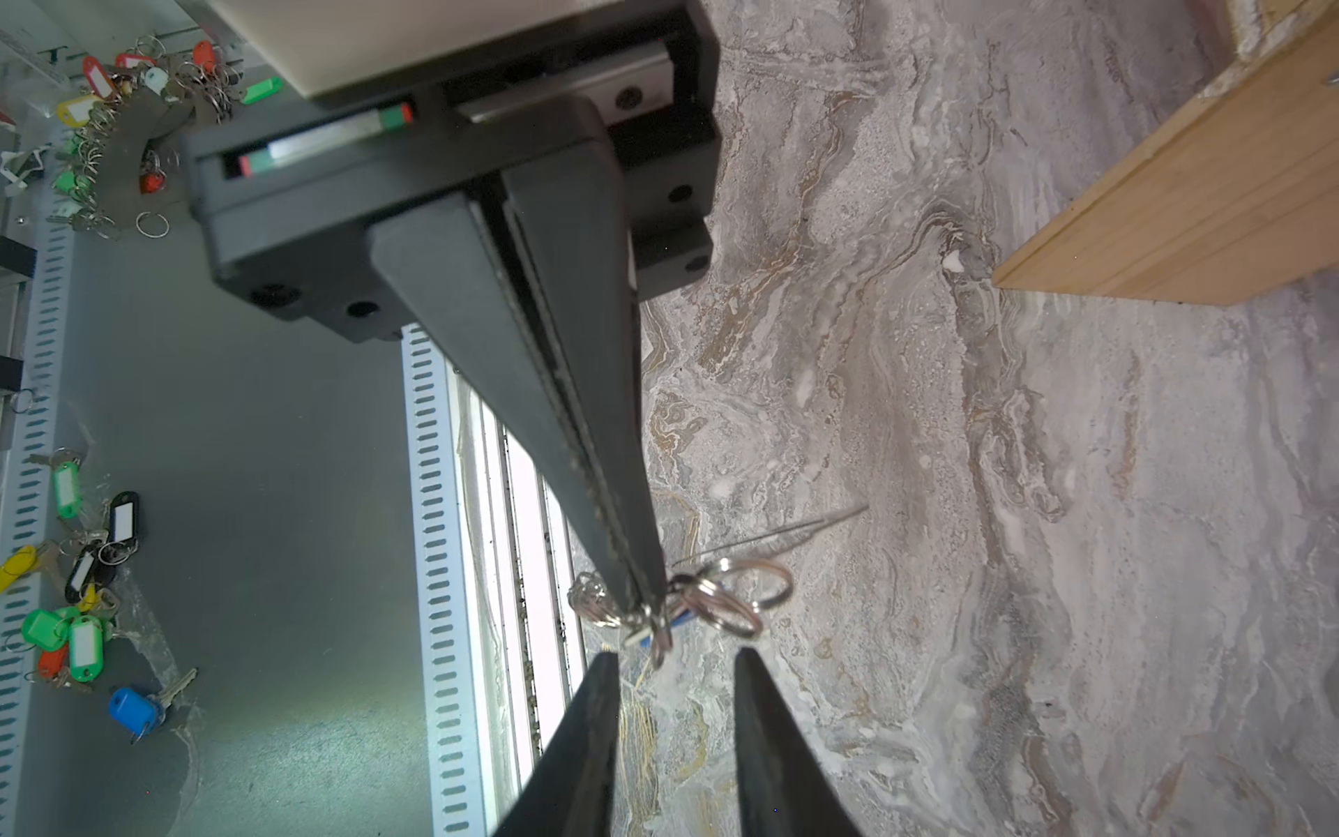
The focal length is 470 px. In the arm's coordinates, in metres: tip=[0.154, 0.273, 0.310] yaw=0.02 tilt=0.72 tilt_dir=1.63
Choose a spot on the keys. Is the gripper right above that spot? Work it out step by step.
Keys: pixel (653, 626)
Spot straight below the gripper: (680, 569)
Error right in the image: about -0.003 m
Error up in the image: about 0.008 m, after correcting for the viewing angle (in raw pixels, the point is below the landing spot)
Image right, in the arm's axes = (cos(yaw), sin(yaw)) = (cos(0.02), sin(0.02)) = (1.000, 0.020)
Image up, in the arm's axes = (-sin(yaw), cos(yaw)) = (-0.020, 1.000)
Move = error right * image right + error up * image up = -0.003 * (1.000, 0.020) + 0.008 * (-0.020, 1.000) = (-0.003, 0.008) m
Target = tip + move = (0.154, 0.273) + (-0.003, 0.008) = (0.151, 0.281) m
Distance to move = sqrt((-0.003)^2 + 0.008^2) = 0.009 m
Lined up (within 0.02 m)? 0.009 < 0.02, so yes
